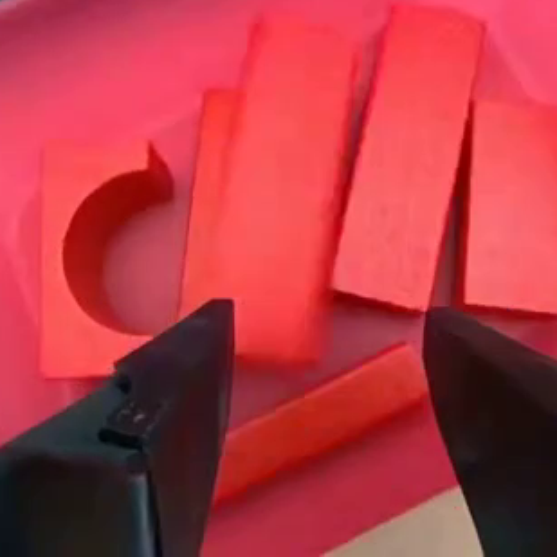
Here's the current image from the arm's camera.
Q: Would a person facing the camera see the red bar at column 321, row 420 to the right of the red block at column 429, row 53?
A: yes
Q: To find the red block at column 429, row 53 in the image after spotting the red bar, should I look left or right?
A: right
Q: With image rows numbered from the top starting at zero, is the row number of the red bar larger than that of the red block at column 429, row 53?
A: yes
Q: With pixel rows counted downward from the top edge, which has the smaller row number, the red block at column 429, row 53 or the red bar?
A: the red block
